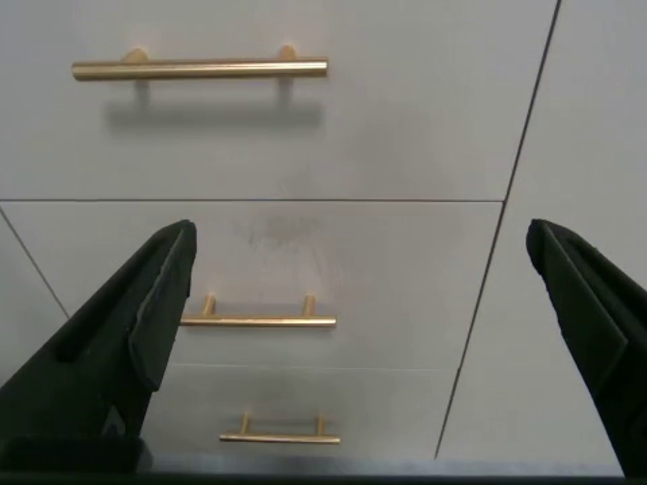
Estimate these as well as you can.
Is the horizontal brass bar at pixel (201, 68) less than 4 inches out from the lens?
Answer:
No
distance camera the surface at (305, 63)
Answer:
9.3 inches
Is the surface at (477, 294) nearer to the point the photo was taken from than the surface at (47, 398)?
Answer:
No
